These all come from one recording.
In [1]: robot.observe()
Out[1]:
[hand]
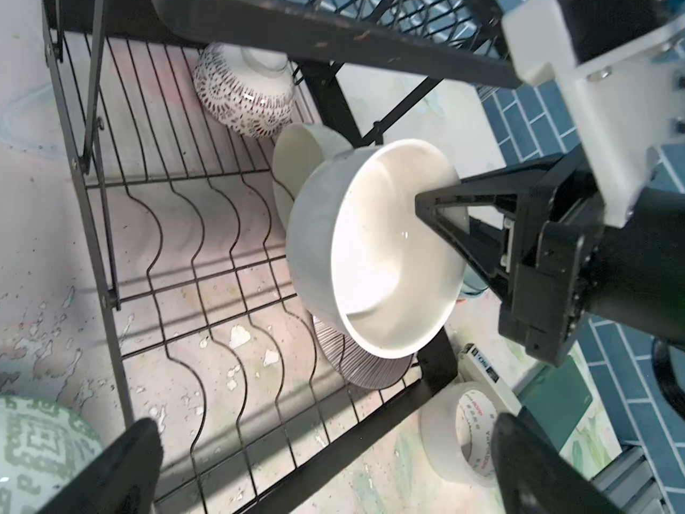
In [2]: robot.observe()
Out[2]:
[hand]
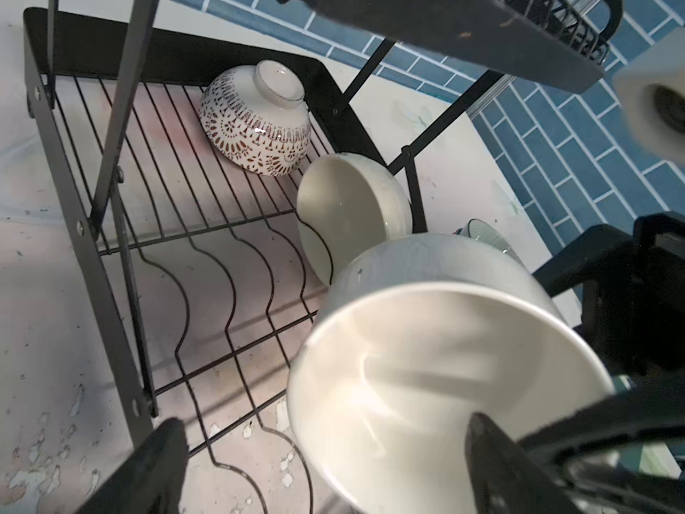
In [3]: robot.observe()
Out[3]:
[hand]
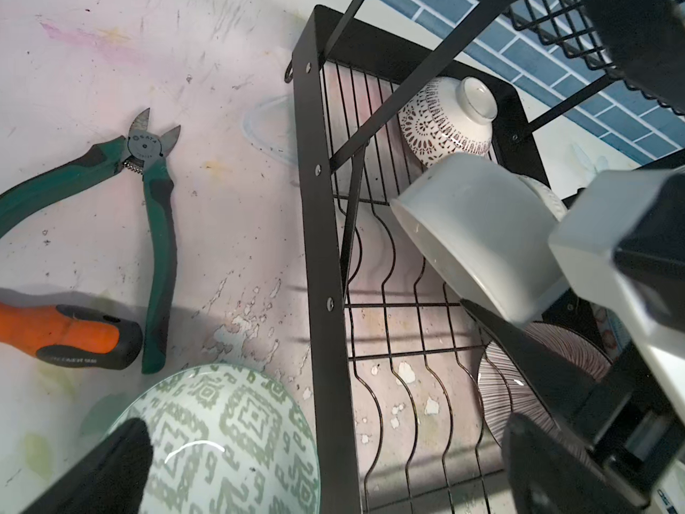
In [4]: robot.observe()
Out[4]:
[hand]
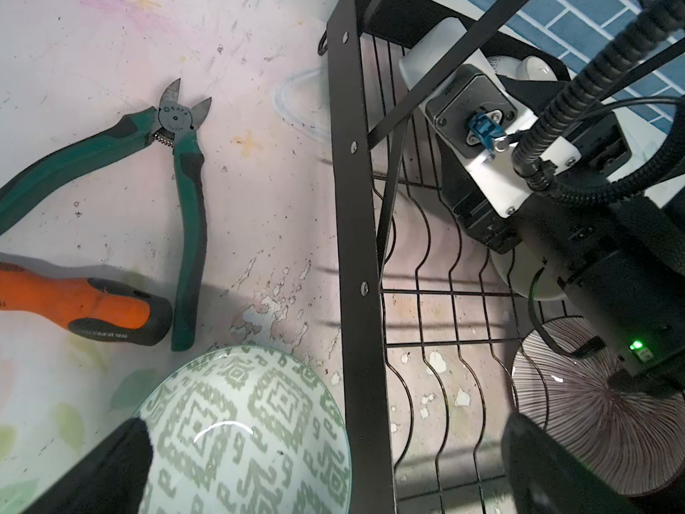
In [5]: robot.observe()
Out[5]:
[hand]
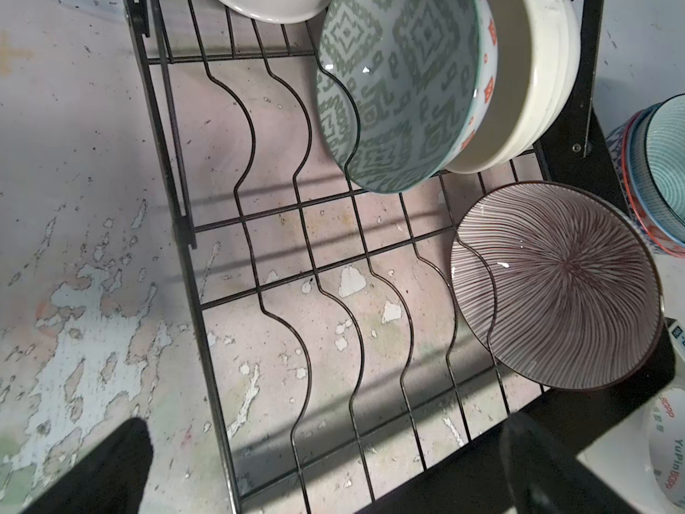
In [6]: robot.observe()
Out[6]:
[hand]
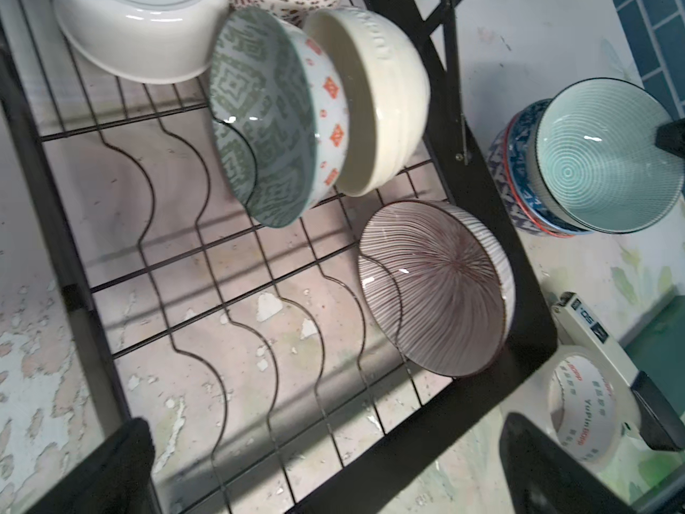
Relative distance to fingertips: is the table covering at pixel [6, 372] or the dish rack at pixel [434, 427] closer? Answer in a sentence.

It's the dish rack that's closer.

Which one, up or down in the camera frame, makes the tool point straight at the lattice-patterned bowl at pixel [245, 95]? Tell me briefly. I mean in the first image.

Up.

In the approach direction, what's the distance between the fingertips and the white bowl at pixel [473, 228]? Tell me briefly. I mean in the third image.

Looks like 0.101 metres.

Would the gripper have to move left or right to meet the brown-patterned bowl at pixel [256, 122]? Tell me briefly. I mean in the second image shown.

Left, judging by the image.

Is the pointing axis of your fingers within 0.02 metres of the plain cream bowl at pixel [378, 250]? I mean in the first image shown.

No

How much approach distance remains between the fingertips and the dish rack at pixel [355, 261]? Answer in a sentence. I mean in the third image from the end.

The dish rack at pixel [355, 261] is 0.142 metres ahead.

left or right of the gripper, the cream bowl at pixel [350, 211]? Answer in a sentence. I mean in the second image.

I'd say right.

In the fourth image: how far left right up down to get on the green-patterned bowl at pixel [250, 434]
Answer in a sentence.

Move 0.043 metres to the left and 0.123 metres down.

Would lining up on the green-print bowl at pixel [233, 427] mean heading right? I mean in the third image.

No

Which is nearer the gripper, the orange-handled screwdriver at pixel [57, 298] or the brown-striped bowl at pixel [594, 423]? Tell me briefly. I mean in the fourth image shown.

The nearer one: the orange-handled screwdriver.

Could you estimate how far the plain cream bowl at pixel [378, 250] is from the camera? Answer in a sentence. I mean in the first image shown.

That's 0.238 metres.

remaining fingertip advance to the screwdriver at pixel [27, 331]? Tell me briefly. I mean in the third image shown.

0.088 metres more.

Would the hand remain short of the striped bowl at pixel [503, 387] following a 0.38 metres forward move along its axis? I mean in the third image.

No

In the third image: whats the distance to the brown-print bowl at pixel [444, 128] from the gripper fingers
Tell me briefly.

About 0.327 metres straight-line.

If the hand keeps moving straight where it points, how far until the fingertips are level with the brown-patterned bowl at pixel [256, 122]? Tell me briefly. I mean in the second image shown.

About 0.257 metres along the axis.

